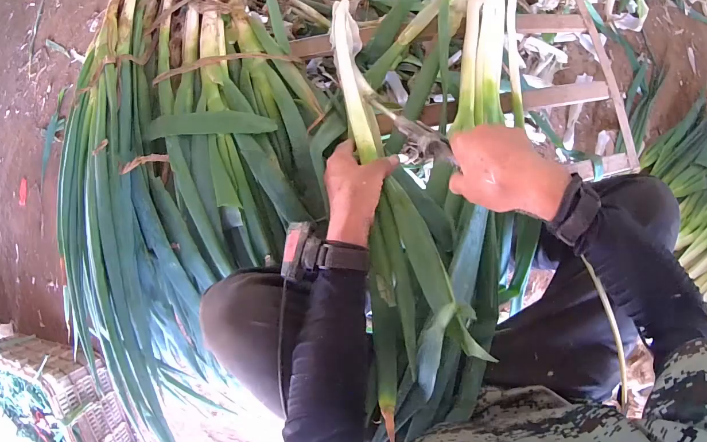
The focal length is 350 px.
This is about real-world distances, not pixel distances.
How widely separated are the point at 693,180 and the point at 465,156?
1017 mm

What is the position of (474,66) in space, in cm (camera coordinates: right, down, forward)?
(22.0, -27.8, 57.2)

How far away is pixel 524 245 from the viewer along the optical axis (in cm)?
60.0

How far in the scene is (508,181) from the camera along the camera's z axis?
0.31 m

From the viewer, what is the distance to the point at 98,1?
36.85 inches

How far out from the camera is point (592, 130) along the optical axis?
87.5 centimetres

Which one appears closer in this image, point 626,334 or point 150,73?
point 626,334

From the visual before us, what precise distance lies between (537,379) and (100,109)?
77.0cm

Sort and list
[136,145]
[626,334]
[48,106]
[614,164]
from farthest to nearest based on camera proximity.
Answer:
1. [48,106]
2. [614,164]
3. [136,145]
4. [626,334]

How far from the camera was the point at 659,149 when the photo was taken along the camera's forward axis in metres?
0.81

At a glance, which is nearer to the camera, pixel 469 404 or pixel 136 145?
pixel 469 404

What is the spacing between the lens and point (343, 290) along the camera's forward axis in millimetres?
379

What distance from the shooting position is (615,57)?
834 millimetres

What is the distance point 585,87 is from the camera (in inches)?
23.56

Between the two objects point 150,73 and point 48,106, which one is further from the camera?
point 48,106

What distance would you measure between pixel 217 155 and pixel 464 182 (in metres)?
0.38

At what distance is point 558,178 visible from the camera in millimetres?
295

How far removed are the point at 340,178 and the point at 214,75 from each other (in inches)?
12.35

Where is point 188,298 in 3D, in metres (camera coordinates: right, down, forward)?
(-0.265, 0.133, 0.520)

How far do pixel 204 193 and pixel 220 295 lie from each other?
202 mm

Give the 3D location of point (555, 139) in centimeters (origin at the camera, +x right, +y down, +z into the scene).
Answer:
(52.0, -19.6, 78.7)

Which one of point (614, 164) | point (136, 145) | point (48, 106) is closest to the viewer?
point (136, 145)

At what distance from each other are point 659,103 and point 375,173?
3.811 feet
